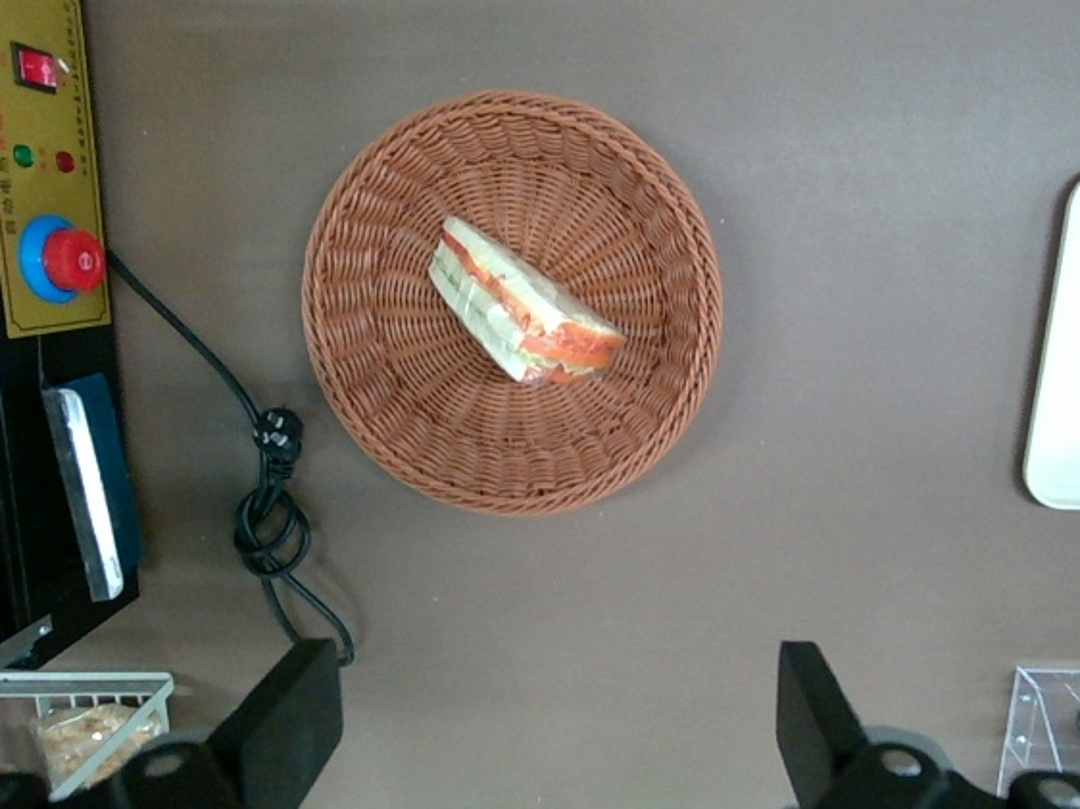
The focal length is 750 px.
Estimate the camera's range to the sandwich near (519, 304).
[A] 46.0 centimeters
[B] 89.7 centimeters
[A] 46.0 centimeters

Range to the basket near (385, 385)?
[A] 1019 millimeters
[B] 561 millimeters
[B] 561 millimeters

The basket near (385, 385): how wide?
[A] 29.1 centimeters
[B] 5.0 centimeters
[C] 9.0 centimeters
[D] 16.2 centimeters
[A] 29.1 centimeters

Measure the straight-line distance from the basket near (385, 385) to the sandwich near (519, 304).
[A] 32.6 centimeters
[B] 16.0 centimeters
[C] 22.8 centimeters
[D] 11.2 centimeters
[B] 16.0 centimeters

